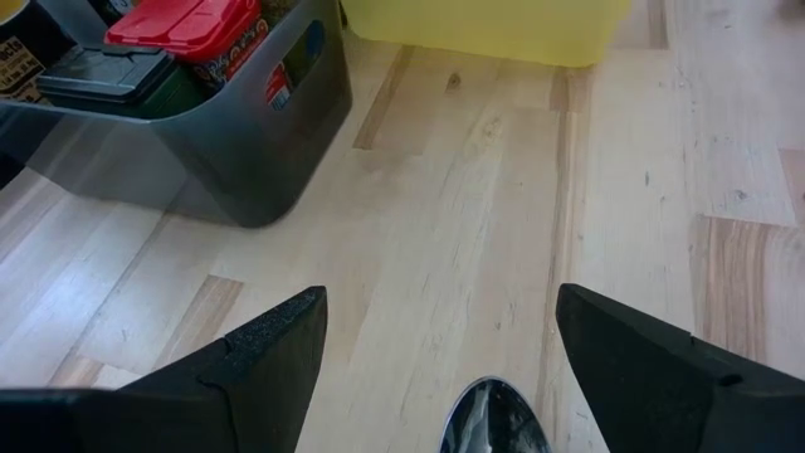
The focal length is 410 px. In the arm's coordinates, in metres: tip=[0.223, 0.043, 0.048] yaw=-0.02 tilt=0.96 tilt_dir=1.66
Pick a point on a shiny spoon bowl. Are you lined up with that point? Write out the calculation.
Shiny spoon bowl: at (494, 417)
Spot straight below the gripper: (455, 369)
Offset right in the picture ≈ 0.012 m
Offset up in the picture ≈ -0.022 m
Picture right, in the arm's axes = (cos(yaw), sin(yaw)) = (cos(-0.02), sin(-0.02)) = (1.000, -0.020)
Picture up, in the arm's axes = (-sin(yaw), cos(yaw)) = (0.020, 1.000)
Move = offset right × picture right + offset up × picture up = 0.012 × (1.000, -0.020) + (-0.022) × (0.020, 1.000) = (0.012, -0.022) m
Target = tip + move = (0.223, 0.043) + (0.012, -0.022) = (0.235, 0.021) m
Distance to move = √(0.012² + (-0.022)²) = 0.025 m
Lined up (within 0.02 m)? 0.025 ≥ 0.02, so no
